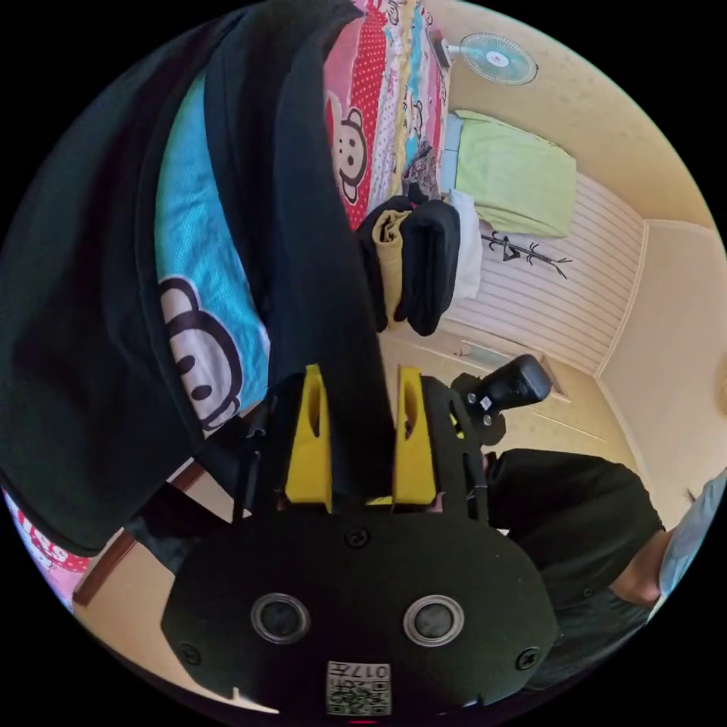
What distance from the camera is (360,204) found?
398 millimetres

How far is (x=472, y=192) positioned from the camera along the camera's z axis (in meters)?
1.359

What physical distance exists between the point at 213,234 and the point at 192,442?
0.246 meters

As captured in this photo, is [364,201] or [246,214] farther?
[364,201]

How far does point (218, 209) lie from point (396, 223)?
0.387 m

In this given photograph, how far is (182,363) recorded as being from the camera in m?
0.178

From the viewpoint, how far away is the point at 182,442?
19.5 centimetres

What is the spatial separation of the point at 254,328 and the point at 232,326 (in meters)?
0.038

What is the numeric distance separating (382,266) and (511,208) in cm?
196.8

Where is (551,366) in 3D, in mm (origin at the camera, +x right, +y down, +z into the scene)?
(2291, -64, 2054)

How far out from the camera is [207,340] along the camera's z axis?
20.0 cm

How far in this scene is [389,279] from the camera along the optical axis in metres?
0.492

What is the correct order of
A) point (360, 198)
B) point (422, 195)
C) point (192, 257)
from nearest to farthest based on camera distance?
point (192, 257), point (360, 198), point (422, 195)

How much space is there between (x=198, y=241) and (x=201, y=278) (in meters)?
0.039

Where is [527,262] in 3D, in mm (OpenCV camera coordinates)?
(1705, -1160, 1701)

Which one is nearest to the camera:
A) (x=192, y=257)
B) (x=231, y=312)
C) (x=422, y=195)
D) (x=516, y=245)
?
(x=192, y=257)

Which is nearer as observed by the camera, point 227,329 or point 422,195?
point 227,329

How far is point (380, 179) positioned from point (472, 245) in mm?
381

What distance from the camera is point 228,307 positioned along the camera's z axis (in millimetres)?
209

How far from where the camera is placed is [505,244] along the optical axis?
65.71 inches

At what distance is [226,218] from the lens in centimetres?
16.1

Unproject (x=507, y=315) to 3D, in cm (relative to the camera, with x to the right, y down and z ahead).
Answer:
(170.9, -68.8, 221.9)

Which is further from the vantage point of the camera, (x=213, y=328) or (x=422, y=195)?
(x=422, y=195)
